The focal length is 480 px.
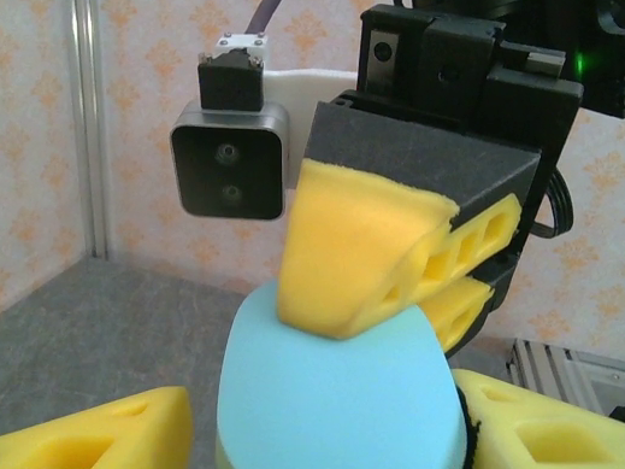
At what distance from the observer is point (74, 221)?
79.5cm

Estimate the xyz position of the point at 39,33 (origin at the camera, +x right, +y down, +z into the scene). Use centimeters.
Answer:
(-38.0, -28.0, 64.0)

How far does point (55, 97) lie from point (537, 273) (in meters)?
0.763

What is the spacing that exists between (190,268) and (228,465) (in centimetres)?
80.2

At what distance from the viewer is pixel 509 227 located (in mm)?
119

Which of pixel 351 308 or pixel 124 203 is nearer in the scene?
pixel 351 308

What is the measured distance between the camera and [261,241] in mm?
788

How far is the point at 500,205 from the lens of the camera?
10.7cm

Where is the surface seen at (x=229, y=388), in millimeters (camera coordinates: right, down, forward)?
(-13, 24, 76)

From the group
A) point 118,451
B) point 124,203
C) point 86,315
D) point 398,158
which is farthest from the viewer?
point 124,203

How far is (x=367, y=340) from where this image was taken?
0.284ft

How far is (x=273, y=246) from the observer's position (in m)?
0.785

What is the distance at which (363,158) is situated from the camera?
10.6 cm

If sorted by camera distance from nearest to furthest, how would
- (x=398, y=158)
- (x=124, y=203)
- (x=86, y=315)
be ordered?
(x=398, y=158)
(x=86, y=315)
(x=124, y=203)

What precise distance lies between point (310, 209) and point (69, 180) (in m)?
0.780

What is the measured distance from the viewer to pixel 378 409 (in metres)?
0.074

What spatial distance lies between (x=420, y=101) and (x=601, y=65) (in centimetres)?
11.2

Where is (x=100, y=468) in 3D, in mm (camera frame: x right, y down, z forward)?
(-28, 30, 62)

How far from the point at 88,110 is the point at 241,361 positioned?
775 mm

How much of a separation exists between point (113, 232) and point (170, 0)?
0.410 metres

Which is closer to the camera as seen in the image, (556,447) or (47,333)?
(556,447)

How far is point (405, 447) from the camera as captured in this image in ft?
0.224
